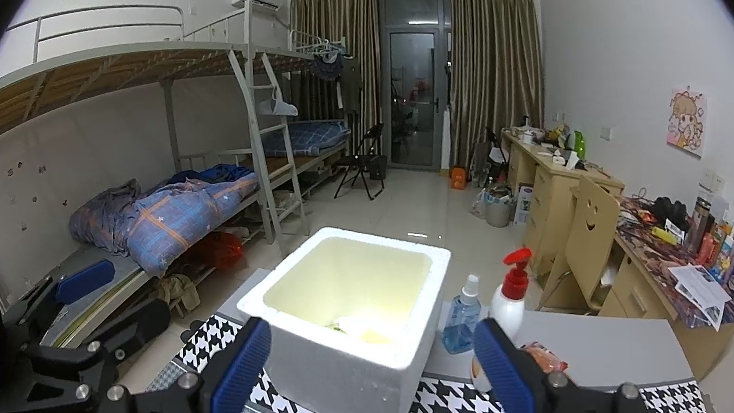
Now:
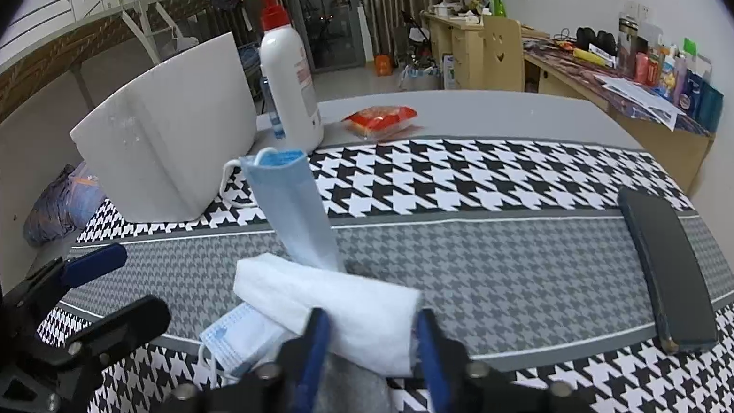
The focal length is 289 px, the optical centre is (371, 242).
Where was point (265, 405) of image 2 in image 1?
on the gripper
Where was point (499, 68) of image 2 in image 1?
[586, 235]
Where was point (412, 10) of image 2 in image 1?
[494, 125]
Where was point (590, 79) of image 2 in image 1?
[666, 278]
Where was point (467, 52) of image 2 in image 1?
[550, 197]
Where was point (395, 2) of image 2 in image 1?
[480, 114]
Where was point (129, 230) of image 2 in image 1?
[285, 407]
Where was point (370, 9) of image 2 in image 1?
[456, 116]
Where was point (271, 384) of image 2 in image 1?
on the gripper
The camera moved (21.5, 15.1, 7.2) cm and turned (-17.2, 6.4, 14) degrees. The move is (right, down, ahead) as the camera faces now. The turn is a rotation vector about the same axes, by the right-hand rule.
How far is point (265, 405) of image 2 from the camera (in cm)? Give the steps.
Same point in image 1: it moves with the camera, so can't triangulate
Depth by eye ≈ 6.3 cm
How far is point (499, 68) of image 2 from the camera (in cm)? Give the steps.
Same point in image 1: (586, 235)
Lens distortion: too large to triangulate
Depth by eye ≈ 87.2 cm
